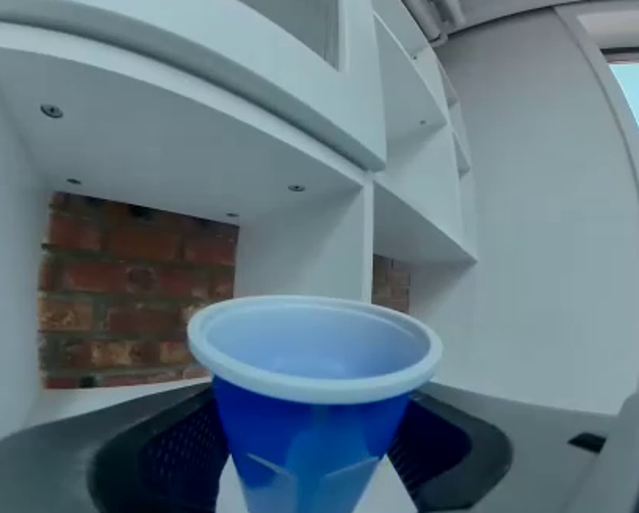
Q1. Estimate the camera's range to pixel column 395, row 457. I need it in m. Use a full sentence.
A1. The z-distance from the camera to pixel column 395, row 457 is 0.069 metres.

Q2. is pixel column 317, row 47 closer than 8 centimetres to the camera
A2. No.

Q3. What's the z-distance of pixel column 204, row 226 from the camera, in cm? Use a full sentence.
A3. Along the camera's viewing axis, pixel column 204, row 226 is 40.1 centimetres out.

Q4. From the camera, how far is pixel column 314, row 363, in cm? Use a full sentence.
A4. Along the camera's viewing axis, pixel column 314, row 363 is 9.6 centimetres out.

